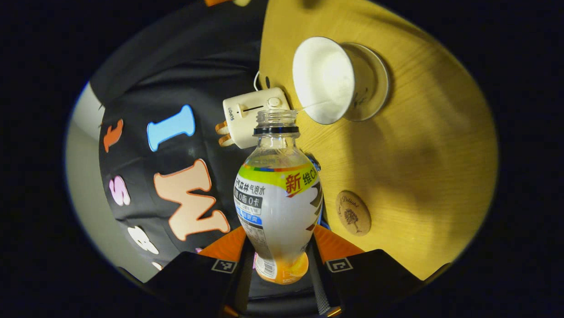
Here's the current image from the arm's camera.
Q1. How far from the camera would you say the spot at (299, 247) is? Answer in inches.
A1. 3.4 inches.

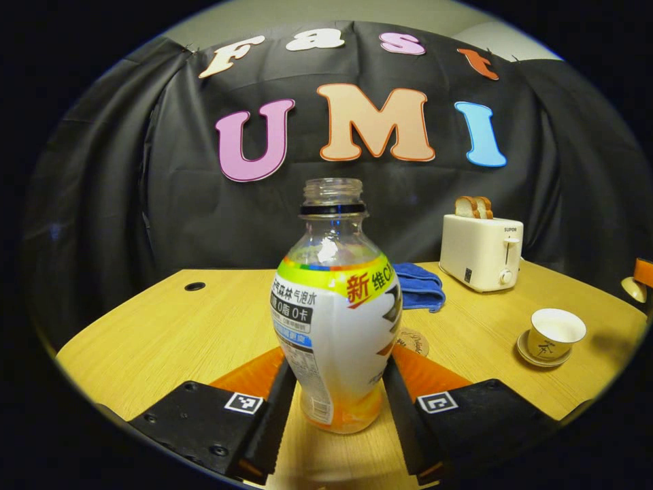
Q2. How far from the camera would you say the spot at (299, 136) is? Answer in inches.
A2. 21.1 inches.

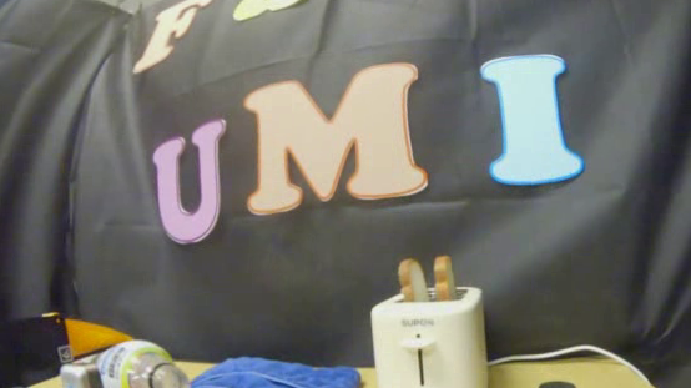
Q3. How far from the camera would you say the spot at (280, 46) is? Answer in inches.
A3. 38.7 inches.

